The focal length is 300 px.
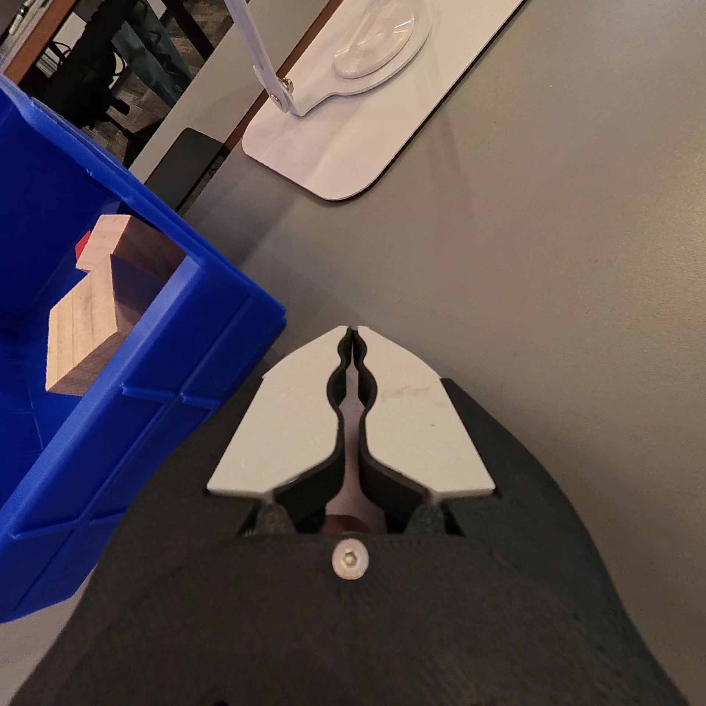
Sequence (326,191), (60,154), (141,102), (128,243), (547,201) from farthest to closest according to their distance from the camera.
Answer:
(141,102) → (60,154) → (326,191) → (128,243) → (547,201)

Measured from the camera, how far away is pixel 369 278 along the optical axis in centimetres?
17.4

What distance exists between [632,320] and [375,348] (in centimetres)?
10.2

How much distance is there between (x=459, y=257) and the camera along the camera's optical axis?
154 mm

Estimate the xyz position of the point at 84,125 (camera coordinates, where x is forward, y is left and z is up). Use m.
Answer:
(1.699, 1.542, 1.304)

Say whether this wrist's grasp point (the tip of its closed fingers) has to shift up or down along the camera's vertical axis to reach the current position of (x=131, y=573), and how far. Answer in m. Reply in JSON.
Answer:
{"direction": "down", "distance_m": 0.048}

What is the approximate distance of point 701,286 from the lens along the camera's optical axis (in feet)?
0.362

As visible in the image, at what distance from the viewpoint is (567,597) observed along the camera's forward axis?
1.89 inches

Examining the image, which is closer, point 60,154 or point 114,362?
point 114,362

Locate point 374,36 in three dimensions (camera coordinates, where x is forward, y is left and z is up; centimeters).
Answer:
(21.5, -1.6, 23.0)

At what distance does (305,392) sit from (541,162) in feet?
0.542

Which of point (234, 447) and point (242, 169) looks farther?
point (242, 169)

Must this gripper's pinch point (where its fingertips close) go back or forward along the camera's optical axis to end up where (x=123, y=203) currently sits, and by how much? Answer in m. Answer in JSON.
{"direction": "forward", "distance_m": 0.118}

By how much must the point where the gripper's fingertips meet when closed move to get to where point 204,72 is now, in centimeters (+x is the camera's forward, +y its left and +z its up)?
(21.0, 17.7, 32.3)

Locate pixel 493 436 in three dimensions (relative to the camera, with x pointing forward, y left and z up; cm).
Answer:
(7.5, -3.6, -2.1)

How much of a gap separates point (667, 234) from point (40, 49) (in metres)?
1.606

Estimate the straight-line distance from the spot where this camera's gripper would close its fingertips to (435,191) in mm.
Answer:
101

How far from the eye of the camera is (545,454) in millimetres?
116

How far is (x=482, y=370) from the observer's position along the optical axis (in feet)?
0.440

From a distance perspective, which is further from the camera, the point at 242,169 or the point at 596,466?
the point at 242,169

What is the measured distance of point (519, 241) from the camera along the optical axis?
144 mm

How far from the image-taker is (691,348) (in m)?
0.107

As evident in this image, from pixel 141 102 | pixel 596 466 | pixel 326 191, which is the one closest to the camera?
pixel 596 466

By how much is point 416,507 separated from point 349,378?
3.90 inches

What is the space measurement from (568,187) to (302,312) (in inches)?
6.00

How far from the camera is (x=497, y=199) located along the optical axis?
0.506 ft

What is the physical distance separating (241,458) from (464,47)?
0.873 ft
